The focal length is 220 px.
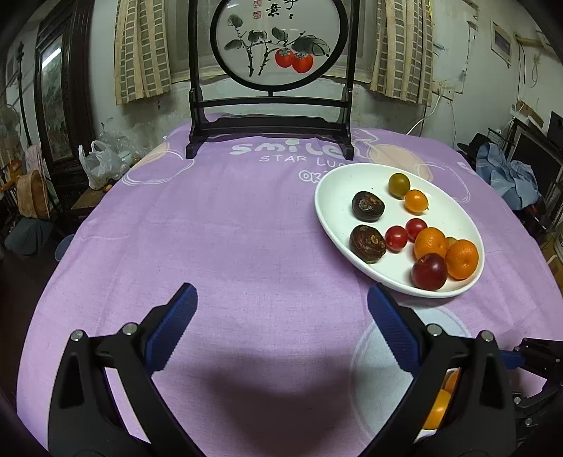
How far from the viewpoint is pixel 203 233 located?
24.9 centimetres

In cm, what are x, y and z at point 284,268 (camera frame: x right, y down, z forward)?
(0.3, 4.7, 21.8)

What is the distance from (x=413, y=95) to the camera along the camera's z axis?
744 mm

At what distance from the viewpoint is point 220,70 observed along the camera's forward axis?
841mm

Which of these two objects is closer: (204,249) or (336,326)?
(336,326)

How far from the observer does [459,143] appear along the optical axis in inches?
38.42

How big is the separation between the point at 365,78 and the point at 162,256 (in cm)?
112.5

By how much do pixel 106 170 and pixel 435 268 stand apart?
1191 millimetres

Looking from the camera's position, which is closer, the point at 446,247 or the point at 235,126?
the point at 446,247

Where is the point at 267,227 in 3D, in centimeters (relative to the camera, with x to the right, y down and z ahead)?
(-1.7, 0.5, 26.3)

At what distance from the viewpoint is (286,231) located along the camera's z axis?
259 mm

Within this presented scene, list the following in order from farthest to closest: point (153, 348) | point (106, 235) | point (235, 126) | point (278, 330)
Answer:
point (235, 126) > point (106, 235) > point (278, 330) > point (153, 348)

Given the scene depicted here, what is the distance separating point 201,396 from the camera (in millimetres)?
120

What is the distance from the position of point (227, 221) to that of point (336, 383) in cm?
21.8

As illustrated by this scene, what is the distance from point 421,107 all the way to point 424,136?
0.184 metres

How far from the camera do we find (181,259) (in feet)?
0.716

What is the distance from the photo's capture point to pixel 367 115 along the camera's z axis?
3.224 ft
